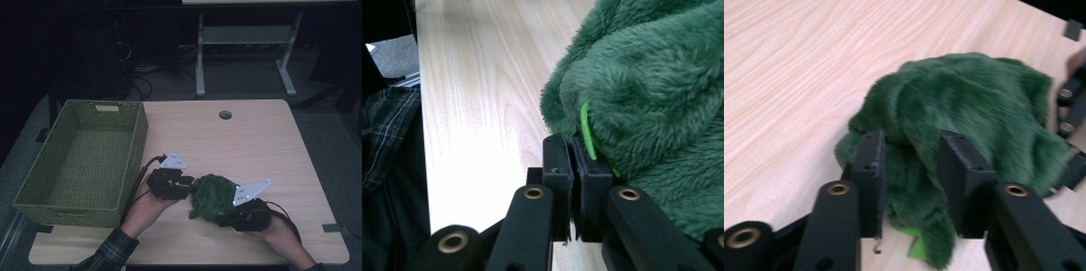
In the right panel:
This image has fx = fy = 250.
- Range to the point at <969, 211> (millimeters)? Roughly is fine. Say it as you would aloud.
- Seventy-nine millimetres
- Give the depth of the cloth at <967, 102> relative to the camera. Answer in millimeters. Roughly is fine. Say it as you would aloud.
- One hundred forty-two millimetres
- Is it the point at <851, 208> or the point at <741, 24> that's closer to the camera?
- The point at <851, 208>
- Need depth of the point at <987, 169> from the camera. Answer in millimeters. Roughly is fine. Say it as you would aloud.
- Seventy-six millimetres
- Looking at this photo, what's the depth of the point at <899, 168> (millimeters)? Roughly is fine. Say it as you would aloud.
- One hundred fifty-nine millimetres
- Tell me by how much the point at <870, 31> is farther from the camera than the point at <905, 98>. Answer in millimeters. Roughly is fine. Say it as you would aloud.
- One hundred forty-six millimetres
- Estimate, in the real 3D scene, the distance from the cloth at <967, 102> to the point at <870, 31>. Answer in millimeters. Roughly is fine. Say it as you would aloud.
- One hundred ninety-eight millimetres
